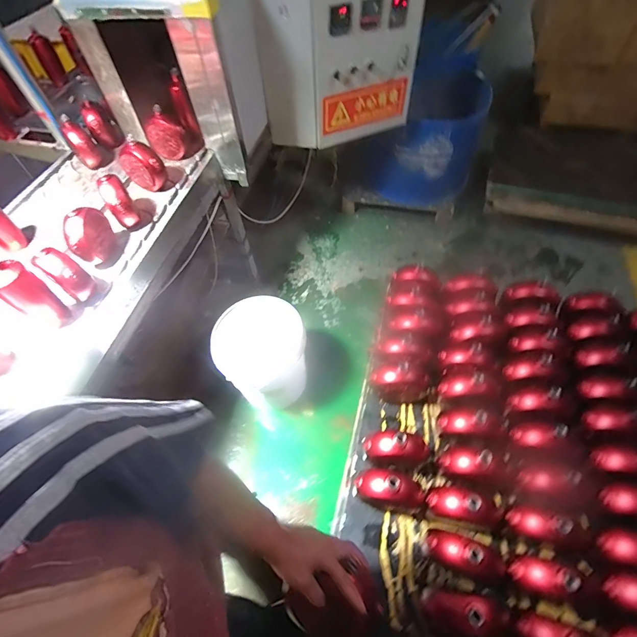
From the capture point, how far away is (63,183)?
3.804ft

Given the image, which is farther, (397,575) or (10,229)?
(10,229)

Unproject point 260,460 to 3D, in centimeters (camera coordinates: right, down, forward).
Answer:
(-21.5, 52.5, 132.1)

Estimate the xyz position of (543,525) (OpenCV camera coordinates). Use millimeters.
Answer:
(415, 383, 657)

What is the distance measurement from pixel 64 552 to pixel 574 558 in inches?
36.94

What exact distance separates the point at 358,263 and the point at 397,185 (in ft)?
1.463

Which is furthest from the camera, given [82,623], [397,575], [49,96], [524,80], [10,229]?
[524,80]

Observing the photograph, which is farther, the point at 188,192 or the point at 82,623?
the point at 188,192

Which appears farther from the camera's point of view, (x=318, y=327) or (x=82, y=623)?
(x=318, y=327)

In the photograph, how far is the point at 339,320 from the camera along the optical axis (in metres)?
1.654

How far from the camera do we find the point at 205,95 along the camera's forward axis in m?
1.189

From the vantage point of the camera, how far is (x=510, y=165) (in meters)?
1.821

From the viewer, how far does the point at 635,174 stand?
6.414 feet

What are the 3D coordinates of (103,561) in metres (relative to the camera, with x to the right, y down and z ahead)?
(-0.101, 0.114, 0.168)

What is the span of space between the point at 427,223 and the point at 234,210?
1136 mm

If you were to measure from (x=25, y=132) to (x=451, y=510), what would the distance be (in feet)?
6.109

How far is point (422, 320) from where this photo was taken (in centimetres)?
89.5

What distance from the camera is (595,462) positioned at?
0.747 metres

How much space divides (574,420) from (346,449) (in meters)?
0.728

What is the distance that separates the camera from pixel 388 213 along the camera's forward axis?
6.805 ft

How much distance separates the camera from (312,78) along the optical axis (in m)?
1.207

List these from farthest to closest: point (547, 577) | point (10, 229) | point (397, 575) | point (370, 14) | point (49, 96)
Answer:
1. point (49, 96)
2. point (370, 14)
3. point (10, 229)
4. point (397, 575)
5. point (547, 577)

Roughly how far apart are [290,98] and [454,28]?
4.030 feet
